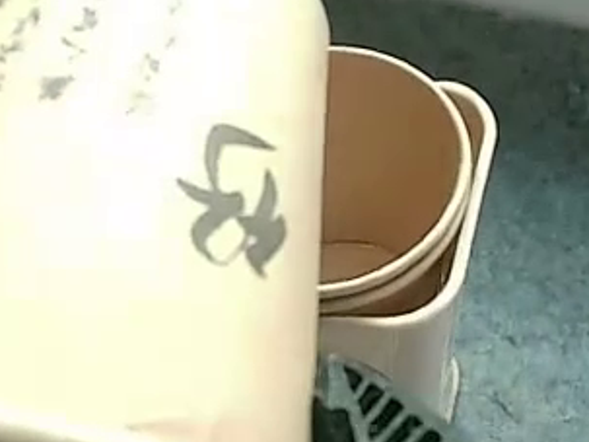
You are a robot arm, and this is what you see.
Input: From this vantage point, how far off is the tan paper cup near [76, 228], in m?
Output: 0.094 m.
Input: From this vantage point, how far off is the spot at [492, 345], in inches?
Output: Close to 14.2 in.
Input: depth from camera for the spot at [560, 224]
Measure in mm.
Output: It's roughly 389 mm from the lens.
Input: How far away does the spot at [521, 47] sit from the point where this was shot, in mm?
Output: Maybe 452 mm.
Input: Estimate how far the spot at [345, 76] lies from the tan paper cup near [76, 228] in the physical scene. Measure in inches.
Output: My estimate is 6.0 in.
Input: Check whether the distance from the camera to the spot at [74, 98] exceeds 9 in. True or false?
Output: false
